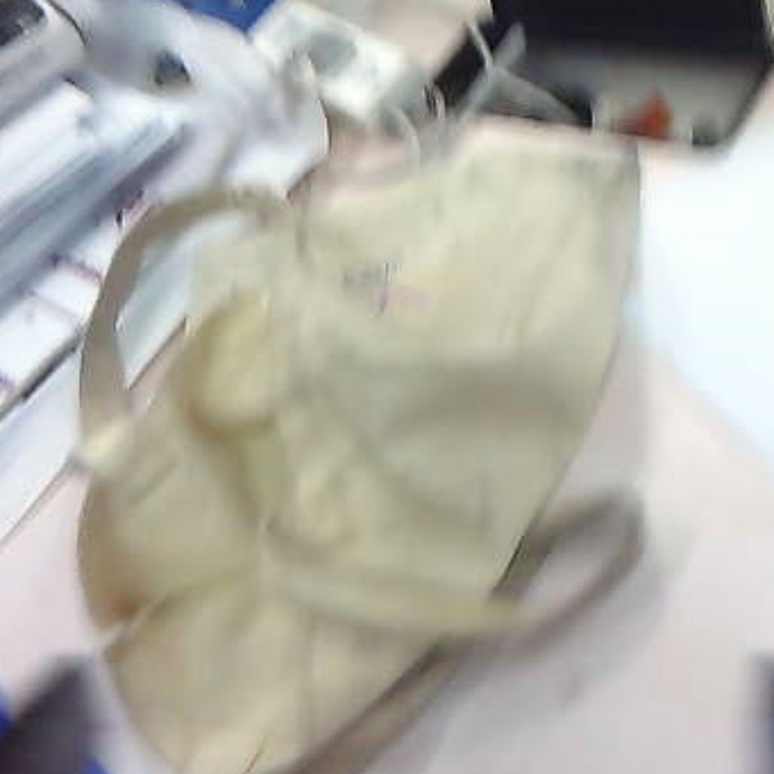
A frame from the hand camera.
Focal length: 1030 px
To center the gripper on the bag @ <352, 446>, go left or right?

Left.

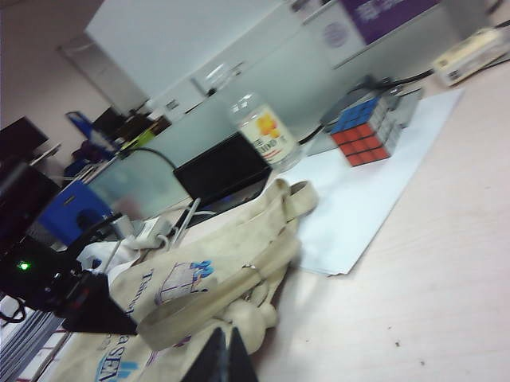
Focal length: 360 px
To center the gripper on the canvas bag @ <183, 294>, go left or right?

Left.

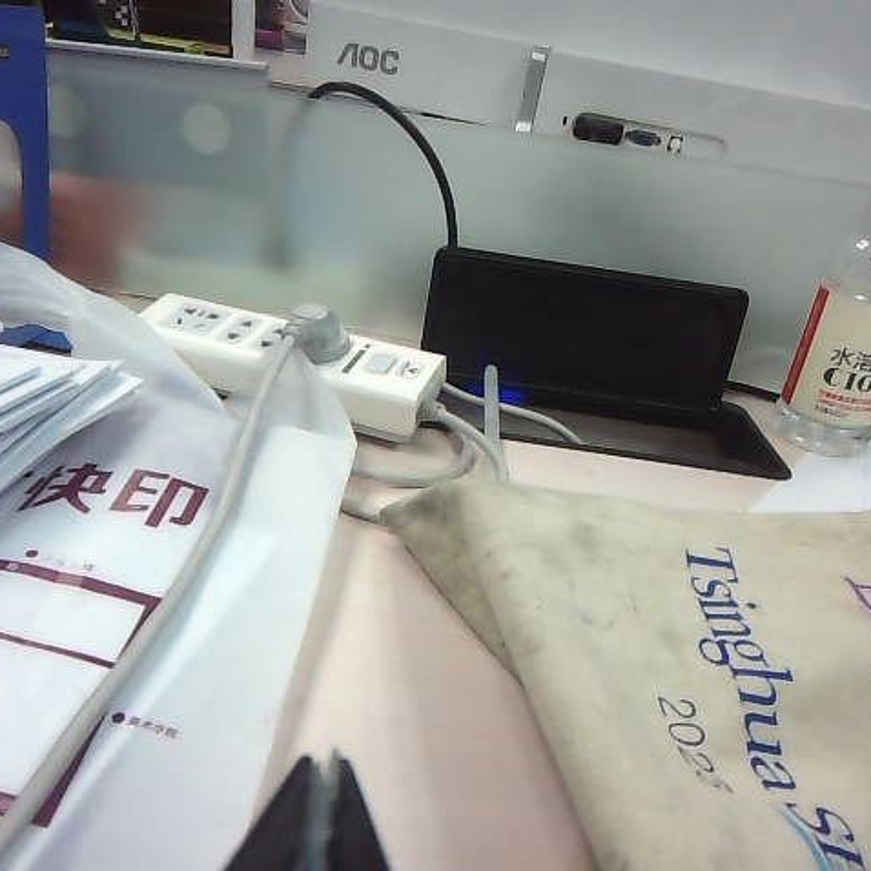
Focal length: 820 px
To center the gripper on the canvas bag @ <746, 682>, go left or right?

Right.

